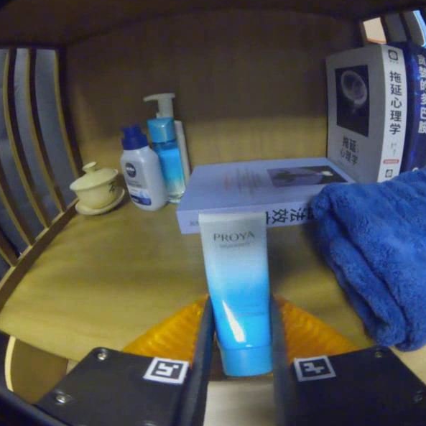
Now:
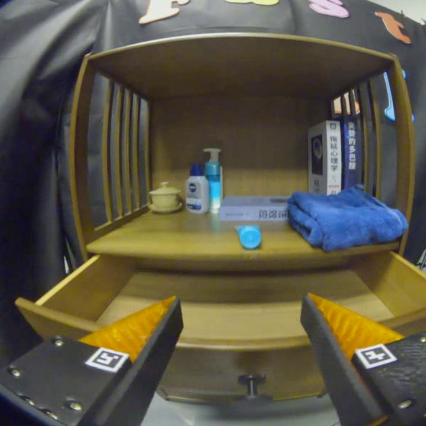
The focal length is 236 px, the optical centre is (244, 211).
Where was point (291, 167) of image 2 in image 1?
[299, 113]
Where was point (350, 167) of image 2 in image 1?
[421, 129]
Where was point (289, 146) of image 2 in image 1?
[294, 79]
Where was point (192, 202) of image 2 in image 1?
[136, 192]
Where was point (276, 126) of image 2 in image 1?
[270, 48]
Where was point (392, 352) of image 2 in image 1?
on the gripper
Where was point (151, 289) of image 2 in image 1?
hidden
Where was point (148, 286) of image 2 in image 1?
hidden
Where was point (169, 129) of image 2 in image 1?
[92, 76]
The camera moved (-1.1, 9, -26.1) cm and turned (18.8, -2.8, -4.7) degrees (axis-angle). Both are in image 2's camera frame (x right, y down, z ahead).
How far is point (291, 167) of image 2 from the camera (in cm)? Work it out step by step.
Same point in image 1: (299, 113)
Lens distortion: too large to triangulate
Depth by eye ≈ 65.9 cm
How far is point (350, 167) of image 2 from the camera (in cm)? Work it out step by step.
Same point in image 1: (421, 129)
Lens distortion: too large to triangulate
Depth by eye ≈ 47.5 cm
